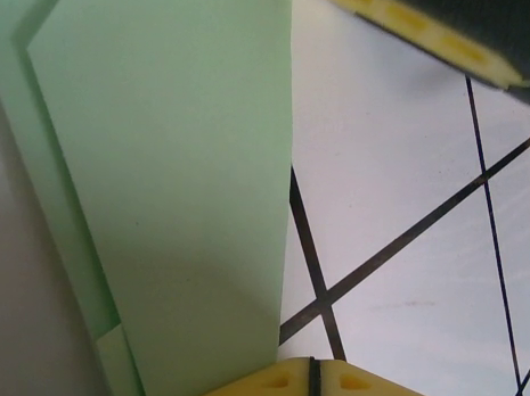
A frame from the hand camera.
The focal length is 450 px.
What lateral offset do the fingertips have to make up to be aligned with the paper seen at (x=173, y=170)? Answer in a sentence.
I'd say 2.5 cm left.
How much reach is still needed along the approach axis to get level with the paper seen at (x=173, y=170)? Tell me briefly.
Close to 0.7 cm.
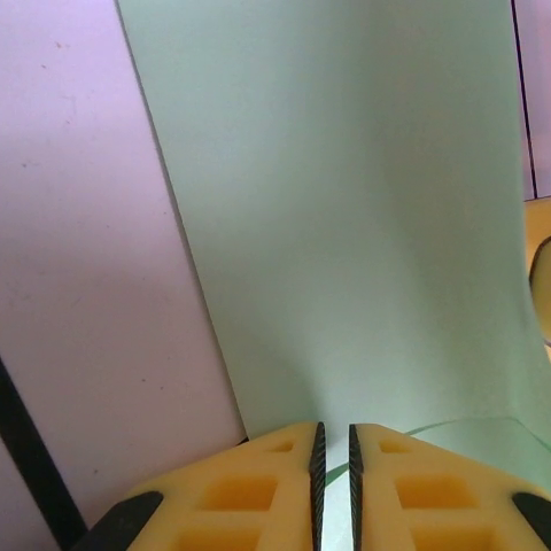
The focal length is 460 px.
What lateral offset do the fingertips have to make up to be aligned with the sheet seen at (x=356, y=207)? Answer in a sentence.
I'd say 0.5 cm right.
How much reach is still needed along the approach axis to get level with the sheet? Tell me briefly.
Close to 3.9 cm.
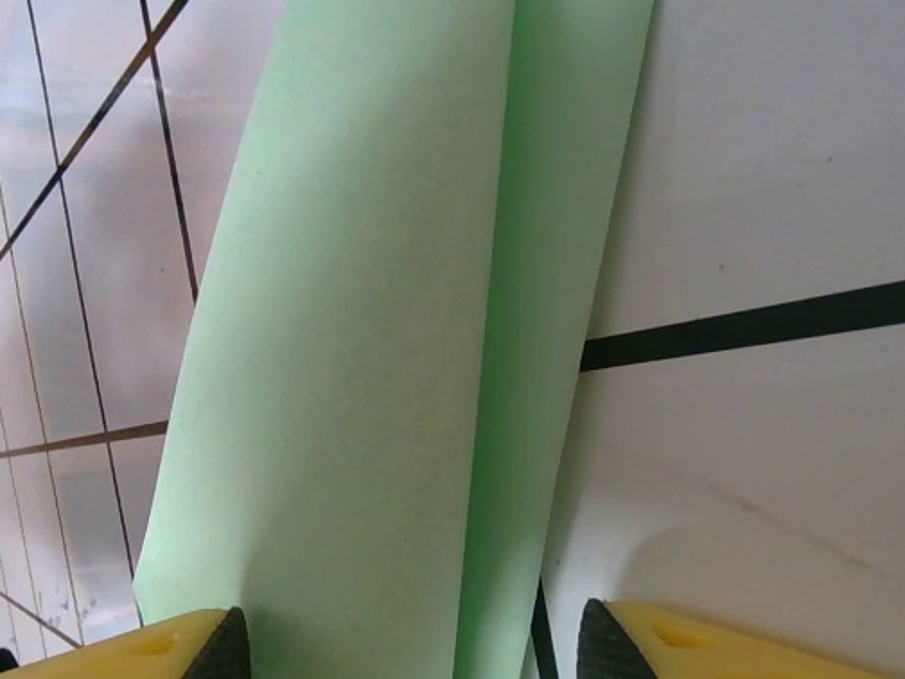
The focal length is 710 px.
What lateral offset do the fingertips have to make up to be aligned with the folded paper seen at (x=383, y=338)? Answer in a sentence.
I'd say 0.5 cm left.
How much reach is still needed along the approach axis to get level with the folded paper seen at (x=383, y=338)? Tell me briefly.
Close to 2.5 cm.
